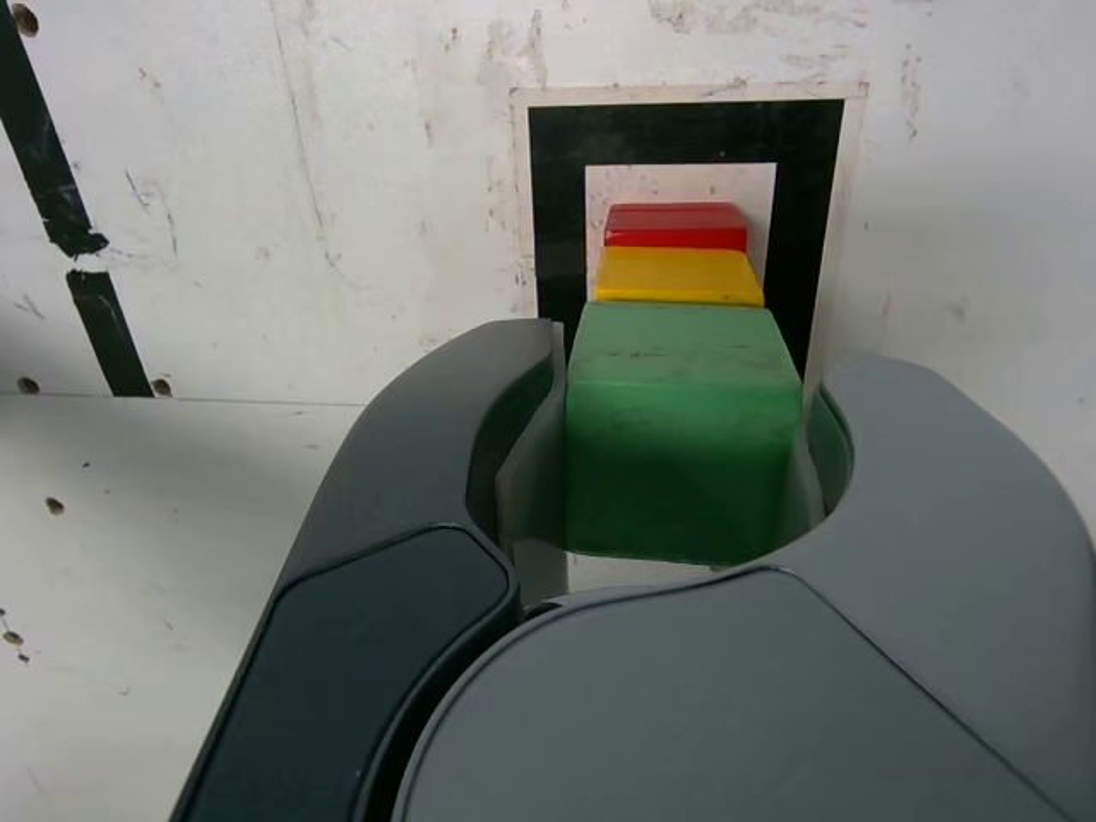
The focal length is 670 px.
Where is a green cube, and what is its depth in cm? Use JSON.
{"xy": [682, 393], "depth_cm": 10.8}
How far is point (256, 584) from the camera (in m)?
0.337
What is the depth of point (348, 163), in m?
0.228
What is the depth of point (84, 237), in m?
0.256
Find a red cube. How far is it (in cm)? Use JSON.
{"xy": [637, 223], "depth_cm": 19.4}
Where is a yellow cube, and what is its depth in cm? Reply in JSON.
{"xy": [634, 274], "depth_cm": 15.9}
